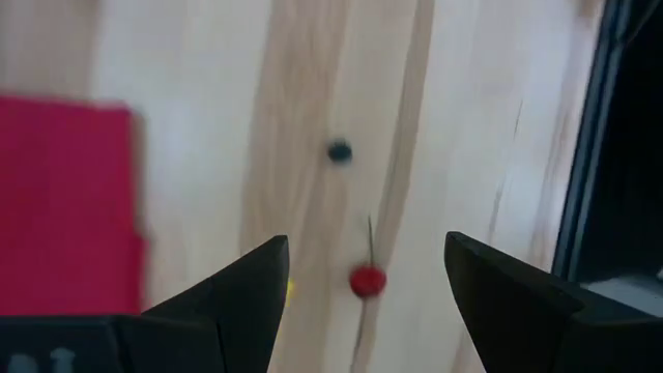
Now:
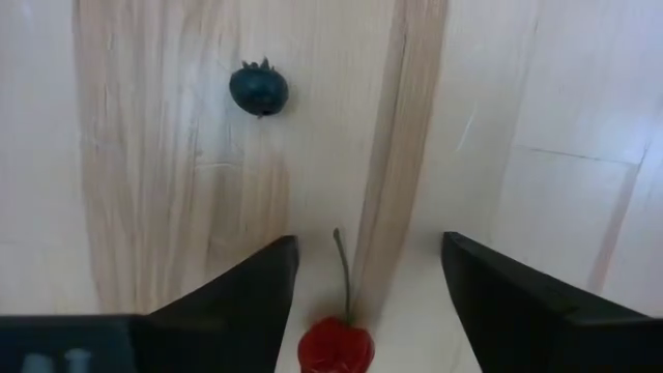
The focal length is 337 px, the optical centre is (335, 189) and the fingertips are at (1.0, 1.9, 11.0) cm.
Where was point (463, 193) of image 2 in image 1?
[423, 207]
